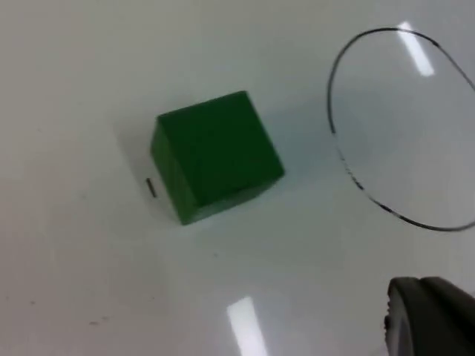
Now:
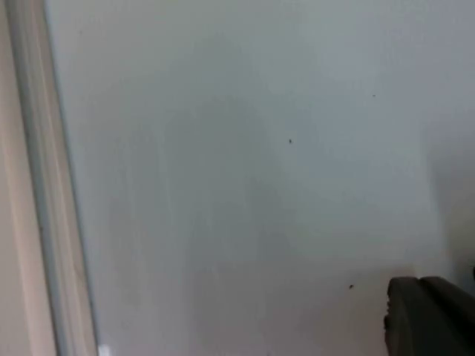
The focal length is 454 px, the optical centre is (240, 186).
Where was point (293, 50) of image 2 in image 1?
[43, 89]
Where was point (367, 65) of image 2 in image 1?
[86, 93]
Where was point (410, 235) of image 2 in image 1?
[118, 173]
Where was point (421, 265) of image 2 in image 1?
[126, 186]
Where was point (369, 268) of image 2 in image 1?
[99, 192]
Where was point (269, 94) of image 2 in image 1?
[31, 111]
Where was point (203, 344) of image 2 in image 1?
[7, 244]
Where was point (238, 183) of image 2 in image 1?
[19, 158]
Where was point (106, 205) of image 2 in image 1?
out of view
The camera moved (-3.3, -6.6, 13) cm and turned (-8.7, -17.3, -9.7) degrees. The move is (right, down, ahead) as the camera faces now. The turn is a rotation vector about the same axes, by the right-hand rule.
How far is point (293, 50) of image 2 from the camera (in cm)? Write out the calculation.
In image 1: (43, 89)
Lens distortion: small
Without the rotation = (43, 89) rotated by (8.7, 17.3, 9.7) degrees = (209, 4)
Shift in x = 209 - 293 = -84 px
Pixels from centre = 209 - 240 = -31 px
Depth = (focal length * move right - pixels from centre * move ahead) / shift = (454 * (-3.3) - (-31) * 13) / (-84) = (-1498.2 - (-403)) / (-84) = -1095.2 / (-84) = 13.0 cm
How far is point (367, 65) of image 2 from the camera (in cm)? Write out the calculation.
In image 1: (86, 93)
Lens distortion: small
Without the rotation = (86, 93) rotated by (8.7, 17.3, 9.7) degrees = (248, 11)
Shift in x = 248 - 367 = -119 px
Pixels from centre = 248 - 240 = 8 px
Depth = (focal length * move right - pixels from centre * move ahead) / shift = (454 * (-3.3) - 8 * 13) / (-119) = (-1498.2 - 104) / (-119) = -1602.2 / (-119) = 13.5 cm
